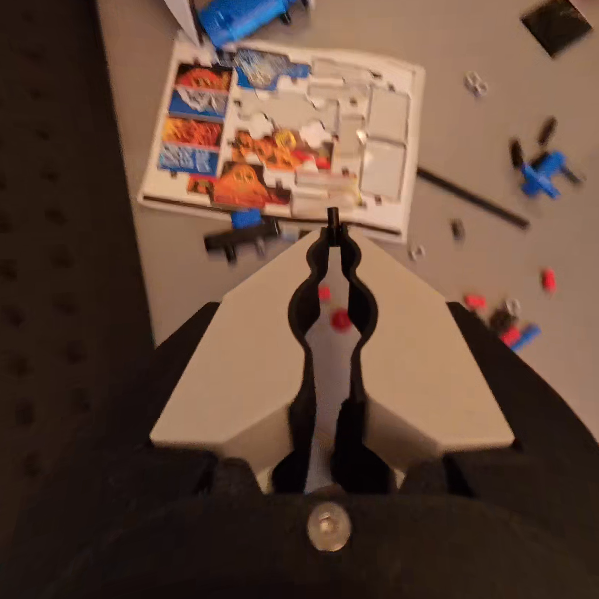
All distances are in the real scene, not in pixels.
Q1. Distance from pixel (98, 141) to pixel (141, 305)? Round it. Don't use digits.
A1. Nine centimetres

Q2. Estimate the distance from the camera to pixel (498, 167). Round it. Don't use digits.
A2. Twenty centimetres

Q3. Pixel (413, 200) is how far from pixel (569, 398)? Round it. Don't use digits.
A3. Thirteen centimetres

Q4. So how far away from us is pixel (98, 141) in this picture? Round it. Don't use digits.
A4. Twenty centimetres

Q5. Pixel (569, 398) closer than 10 centimetres to the lens? Yes or no?
A5. No

Q6. how far away is pixel (388, 389) from the camera in this shot
Round it. Don't use digits.
A6. Seven centimetres

Q7. Distance from camera to pixel (523, 257): does it exceed 9 centimetres? Yes or no?
A7. Yes

